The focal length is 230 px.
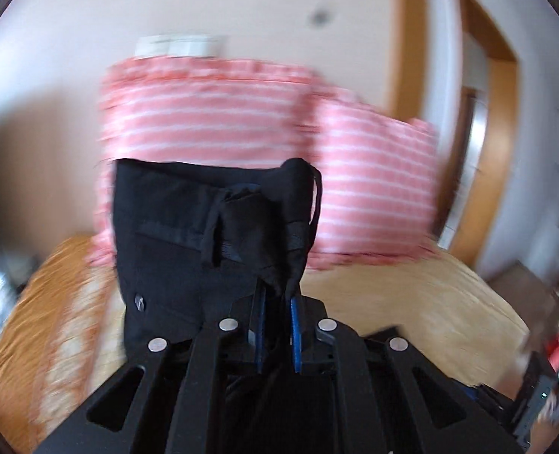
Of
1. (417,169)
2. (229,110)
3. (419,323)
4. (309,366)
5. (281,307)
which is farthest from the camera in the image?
(417,169)

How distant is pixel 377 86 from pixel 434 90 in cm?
29.3

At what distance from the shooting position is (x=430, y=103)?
616 mm

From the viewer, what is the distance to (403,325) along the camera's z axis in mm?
359

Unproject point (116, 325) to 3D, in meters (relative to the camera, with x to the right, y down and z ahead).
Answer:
(-0.258, 0.157, 0.275)

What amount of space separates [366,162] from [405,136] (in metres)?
0.168

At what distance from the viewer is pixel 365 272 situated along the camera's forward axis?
0.510m

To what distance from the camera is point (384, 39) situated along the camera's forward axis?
0.484m

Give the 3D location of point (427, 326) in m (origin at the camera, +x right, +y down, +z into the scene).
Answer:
(0.287, 0.194, 0.353)

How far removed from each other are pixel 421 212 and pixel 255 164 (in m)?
0.469

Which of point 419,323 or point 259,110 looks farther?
point 259,110

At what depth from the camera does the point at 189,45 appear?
1.251 ft

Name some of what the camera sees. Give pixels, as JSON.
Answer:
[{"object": "orange blanket", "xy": [35, 316]}, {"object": "black pants", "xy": [189, 241]}]

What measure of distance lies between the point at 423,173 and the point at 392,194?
0.465ft

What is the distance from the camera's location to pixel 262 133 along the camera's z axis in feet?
1.483

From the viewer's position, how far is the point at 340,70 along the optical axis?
509 mm

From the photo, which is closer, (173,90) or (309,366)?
(309,366)

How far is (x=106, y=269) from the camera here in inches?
14.99
